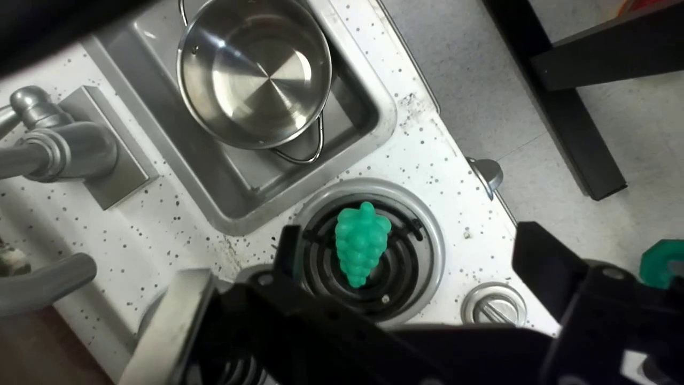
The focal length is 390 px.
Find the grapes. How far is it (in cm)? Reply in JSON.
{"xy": [364, 243], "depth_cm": 26.8}
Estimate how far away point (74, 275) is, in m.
0.237
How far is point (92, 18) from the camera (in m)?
0.331
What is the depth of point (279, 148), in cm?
35.2
